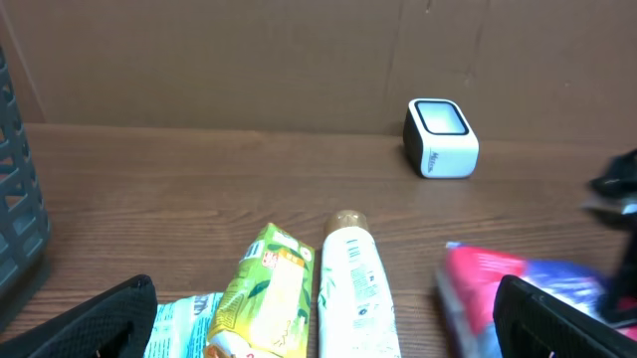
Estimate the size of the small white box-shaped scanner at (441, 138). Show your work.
Actual size ≈ 11.0 cm
Edge pixels: (403, 138), (476, 138)
Size in the image = 476 − 403 = 73 px
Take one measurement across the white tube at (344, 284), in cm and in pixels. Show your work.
Actual size ≈ 5.6 cm
Edge pixels: (321, 286), (387, 283)
Size in the image = √((387 − 321)² + (286 − 283)²) = 66 px
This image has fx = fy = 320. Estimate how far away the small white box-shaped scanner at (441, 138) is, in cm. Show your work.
Distance from the camera = focal length × actual size / size in the image = 320 × 11.0 / 73 = 48.2 cm
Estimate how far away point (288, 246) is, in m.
0.280
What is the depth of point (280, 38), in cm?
54.9
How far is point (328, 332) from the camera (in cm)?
23.6
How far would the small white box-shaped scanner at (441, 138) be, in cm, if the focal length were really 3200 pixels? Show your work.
Distance from the camera = focal length × actual size / size in the image = 3200 × 11.0 / 73 = 482.2 cm
